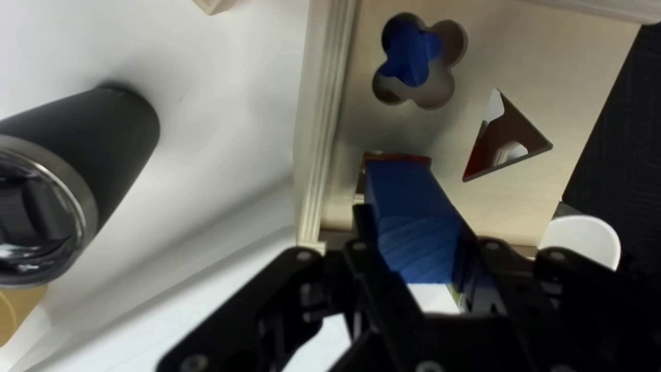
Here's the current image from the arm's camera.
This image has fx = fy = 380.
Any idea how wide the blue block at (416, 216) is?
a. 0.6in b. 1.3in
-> b
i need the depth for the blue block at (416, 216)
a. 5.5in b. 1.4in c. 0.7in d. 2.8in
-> a
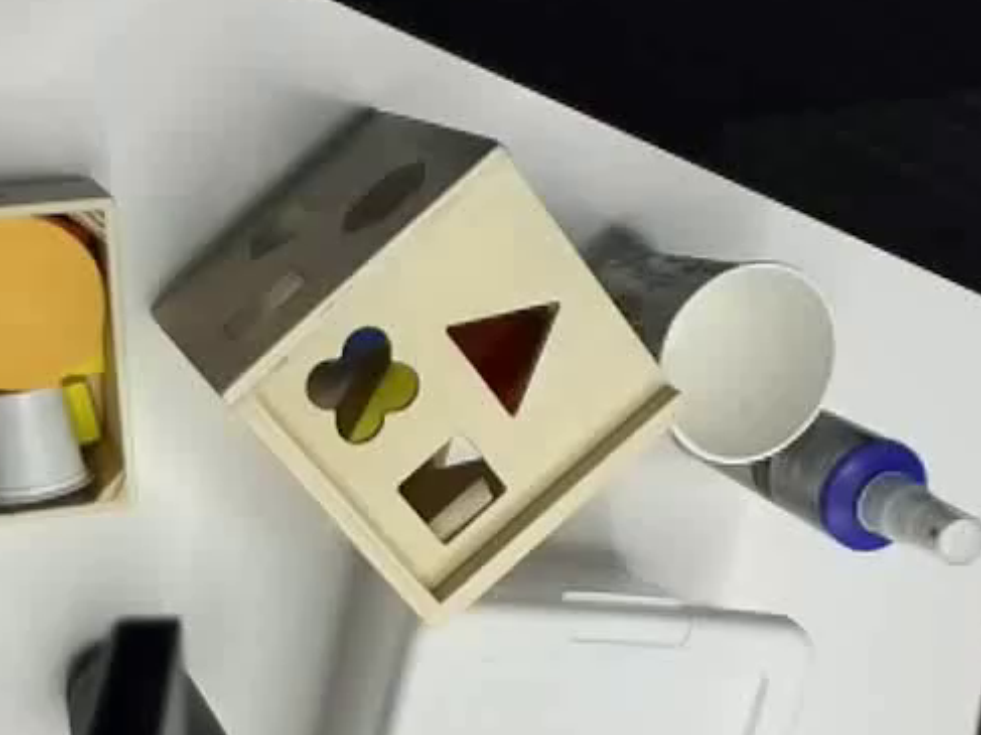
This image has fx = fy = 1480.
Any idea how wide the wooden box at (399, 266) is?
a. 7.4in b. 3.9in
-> a
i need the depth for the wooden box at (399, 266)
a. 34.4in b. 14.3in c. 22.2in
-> c
